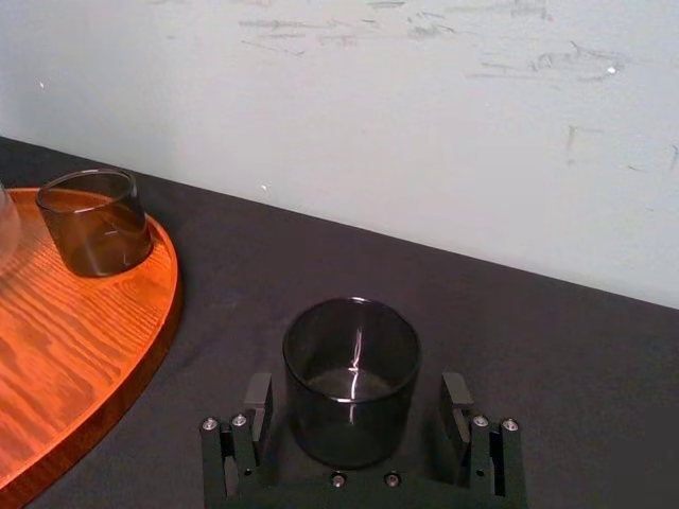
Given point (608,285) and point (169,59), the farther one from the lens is point (169,59).
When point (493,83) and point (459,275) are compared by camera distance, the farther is point (459,275).
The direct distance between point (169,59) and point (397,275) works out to 29.1 cm.
